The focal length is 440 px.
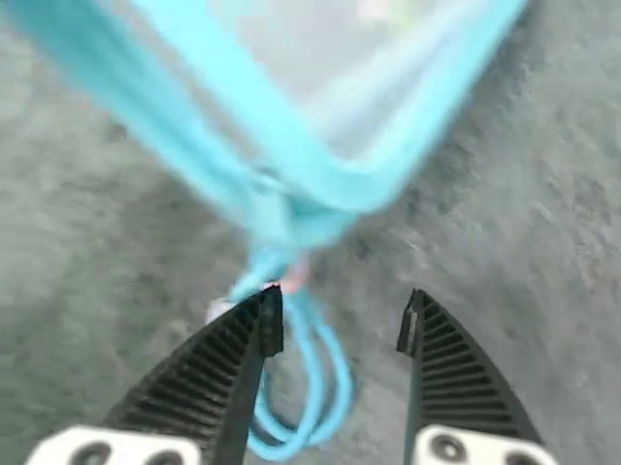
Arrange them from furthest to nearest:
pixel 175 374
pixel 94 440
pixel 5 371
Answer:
pixel 5 371 > pixel 175 374 > pixel 94 440

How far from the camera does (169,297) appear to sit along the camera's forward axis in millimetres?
200

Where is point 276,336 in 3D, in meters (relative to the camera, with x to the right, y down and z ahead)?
(-0.012, 0.029, 0.124)

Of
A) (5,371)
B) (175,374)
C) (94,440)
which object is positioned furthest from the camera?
(5,371)

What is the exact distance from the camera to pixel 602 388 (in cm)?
20.1

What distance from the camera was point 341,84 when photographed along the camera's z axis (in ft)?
0.69

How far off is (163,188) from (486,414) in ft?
0.55

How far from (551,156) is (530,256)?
0.05 meters

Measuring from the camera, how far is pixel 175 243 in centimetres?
20.2

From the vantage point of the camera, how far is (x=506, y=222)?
206 millimetres

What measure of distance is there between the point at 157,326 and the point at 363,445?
10.7cm

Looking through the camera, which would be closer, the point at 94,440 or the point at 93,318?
the point at 94,440

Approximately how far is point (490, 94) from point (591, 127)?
0.05 m

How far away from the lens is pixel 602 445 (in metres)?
0.20

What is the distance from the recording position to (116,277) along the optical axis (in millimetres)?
201

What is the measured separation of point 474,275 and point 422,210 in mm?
39

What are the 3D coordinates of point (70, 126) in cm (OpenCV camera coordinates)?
(-11.6, -5.0, 20.5)

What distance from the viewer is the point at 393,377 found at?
199 mm

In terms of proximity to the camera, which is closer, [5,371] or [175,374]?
[175,374]

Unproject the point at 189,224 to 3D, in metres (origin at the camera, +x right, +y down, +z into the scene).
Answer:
(-0.060, -0.004, 0.203)

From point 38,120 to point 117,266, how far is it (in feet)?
0.26

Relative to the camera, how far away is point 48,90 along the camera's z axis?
206 mm
